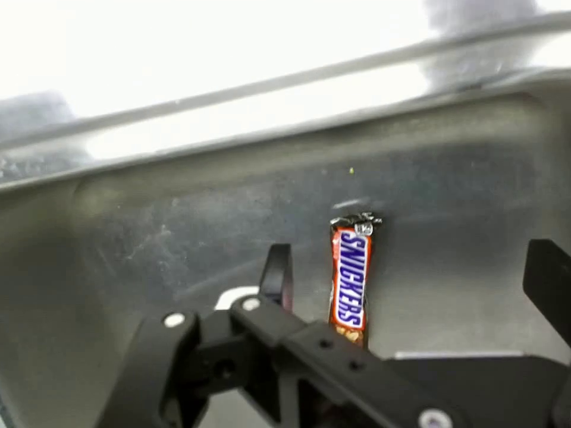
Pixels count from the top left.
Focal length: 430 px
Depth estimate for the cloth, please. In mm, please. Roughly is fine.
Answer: I can't tell, because I don't see any cloth.
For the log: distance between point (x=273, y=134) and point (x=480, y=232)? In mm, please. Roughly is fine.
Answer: about 188 mm
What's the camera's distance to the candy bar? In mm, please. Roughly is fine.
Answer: about 304 mm
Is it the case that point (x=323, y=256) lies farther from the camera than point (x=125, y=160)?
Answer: yes
